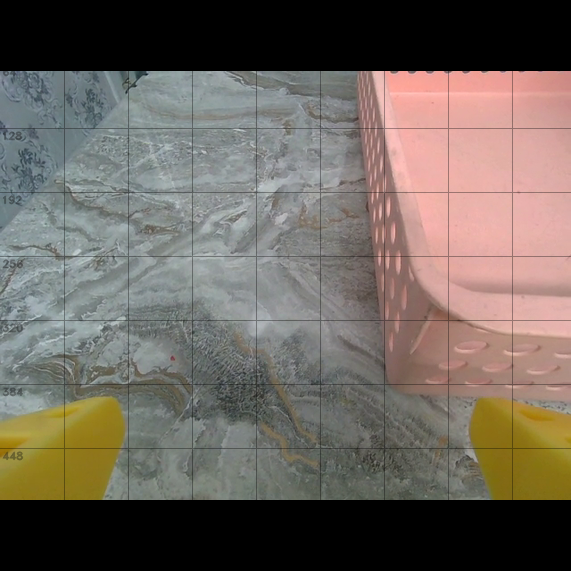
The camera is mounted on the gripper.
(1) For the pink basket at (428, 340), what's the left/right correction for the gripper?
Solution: right by 1.6 inches
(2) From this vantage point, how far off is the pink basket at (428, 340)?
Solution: 4.1 inches
